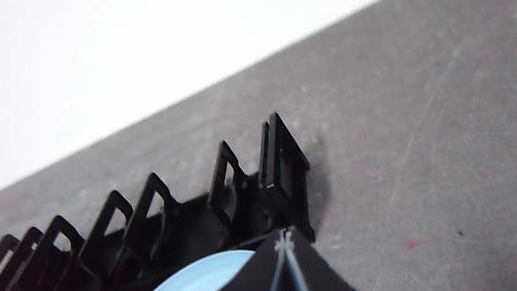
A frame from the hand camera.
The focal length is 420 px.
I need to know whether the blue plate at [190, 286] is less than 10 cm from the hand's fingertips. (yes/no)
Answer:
no
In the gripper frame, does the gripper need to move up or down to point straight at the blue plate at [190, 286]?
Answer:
down
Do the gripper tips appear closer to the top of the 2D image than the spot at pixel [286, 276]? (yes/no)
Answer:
yes
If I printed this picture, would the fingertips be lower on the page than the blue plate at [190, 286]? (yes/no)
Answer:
no
